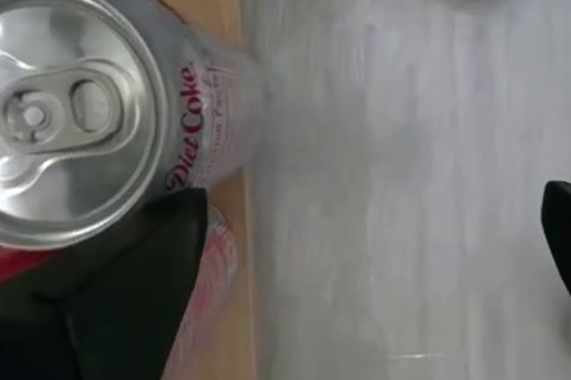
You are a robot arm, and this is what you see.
In the end effector frame, what up/down move lines me up with the can seen at <52, 105>?
(A) 2.9 cm down (B) 2.9 cm up
Answer:
(B)
how far sideways is the can seen at <52, 105> from the tool tip
(A) 6.4 cm right (B) 6.4 cm left
Answer:
(B)
